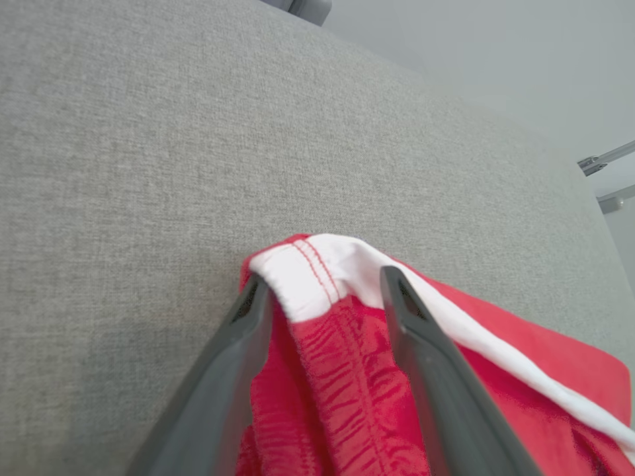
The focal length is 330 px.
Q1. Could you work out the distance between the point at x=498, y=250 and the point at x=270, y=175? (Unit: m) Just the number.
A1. 0.19

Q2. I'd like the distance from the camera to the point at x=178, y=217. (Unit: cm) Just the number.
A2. 13

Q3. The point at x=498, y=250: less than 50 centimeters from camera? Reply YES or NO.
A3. YES

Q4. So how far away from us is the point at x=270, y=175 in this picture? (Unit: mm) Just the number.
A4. 161

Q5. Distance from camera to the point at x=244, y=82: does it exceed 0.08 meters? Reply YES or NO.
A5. YES

